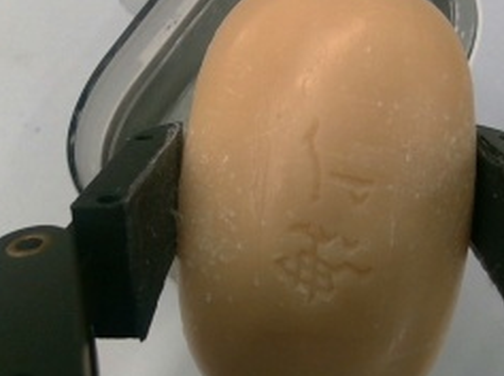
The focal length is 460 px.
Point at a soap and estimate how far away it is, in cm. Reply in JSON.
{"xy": [330, 158], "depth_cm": 8.0}
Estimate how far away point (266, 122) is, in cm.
8.1
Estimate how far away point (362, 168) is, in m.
0.08
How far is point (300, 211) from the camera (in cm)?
8.0
